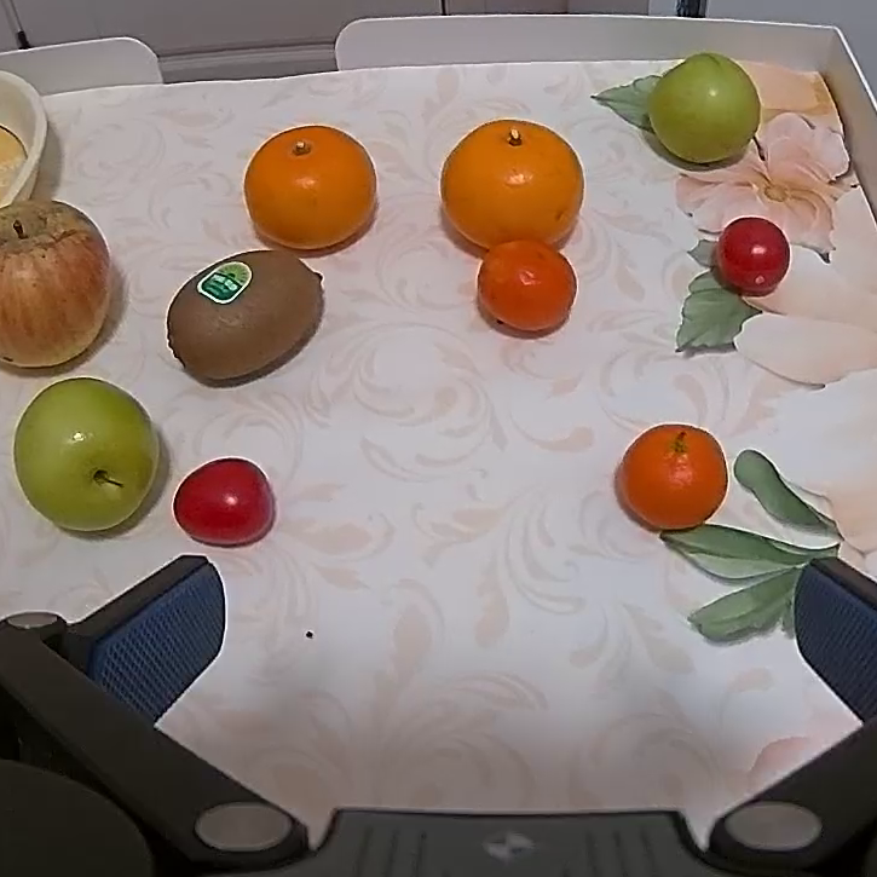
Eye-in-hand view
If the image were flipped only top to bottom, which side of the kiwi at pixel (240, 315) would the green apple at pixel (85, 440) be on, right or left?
left
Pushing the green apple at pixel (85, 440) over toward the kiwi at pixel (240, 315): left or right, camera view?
right
